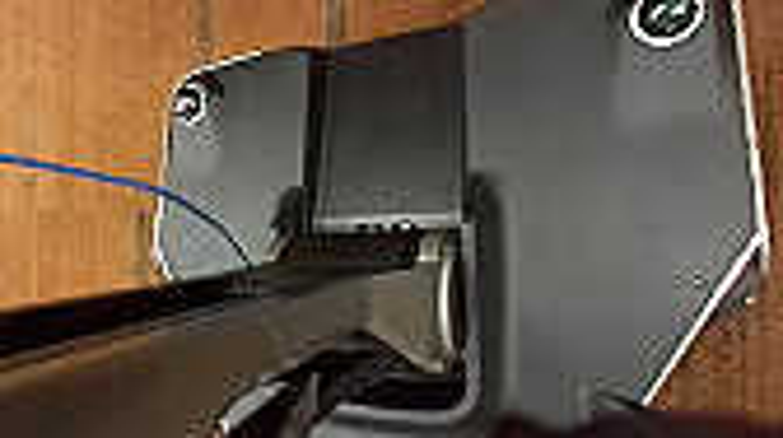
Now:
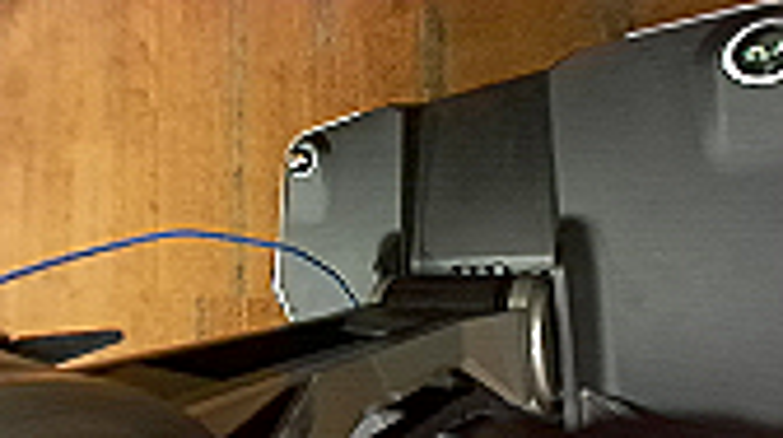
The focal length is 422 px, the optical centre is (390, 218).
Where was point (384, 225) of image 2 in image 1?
[284, 180]
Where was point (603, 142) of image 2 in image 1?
[517, 96]
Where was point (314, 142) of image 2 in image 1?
[205, 83]
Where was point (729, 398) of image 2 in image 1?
[617, 351]
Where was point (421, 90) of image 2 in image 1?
[333, 41]
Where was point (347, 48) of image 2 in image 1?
out of view
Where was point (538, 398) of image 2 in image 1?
[442, 356]
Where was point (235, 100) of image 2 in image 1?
[114, 36]
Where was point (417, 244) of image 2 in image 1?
[320, 201]
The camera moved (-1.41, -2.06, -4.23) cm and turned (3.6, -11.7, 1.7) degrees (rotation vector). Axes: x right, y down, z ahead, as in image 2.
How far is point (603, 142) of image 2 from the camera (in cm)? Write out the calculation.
In image 1: (517, 96)
Lens distortion: small
Without the rotation = (517, 96) rotated by (-3.6, 11.7, -1.7) degrees = (612, 110)
Parallax in y = 110 - 142 = -32 px
Pixels from centre = 110 - 218 = -108 px
Depth = (focal length · move down - pixels from centre · move ahead) / parallax = (422 · (-2.06) - (-108) · (-4.23)) / (-32) = (-869.32 - 456.84) / (-32) = -1326.16 / (-32) = 41.4 cm
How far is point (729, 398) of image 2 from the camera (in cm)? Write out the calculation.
In image 1: (617, 351)
Lens distortion: small
Without the rotation = (617, 351) rotated by (-3.6, 11.7, -1.7) degrees = (757, 394)
Parallax in x = 757 - 729 = 28 px
Pixels from centre = 757 - 390 = 367 px
Depth = (focal length · move right - pixels from centre · move ahead) / parallax = (422 · (-1.41) - 367 · (-4.23)) / 28 = (-595.02 - (-1552.41)) / 28 = 957.39 / 28 = 34.2 cm
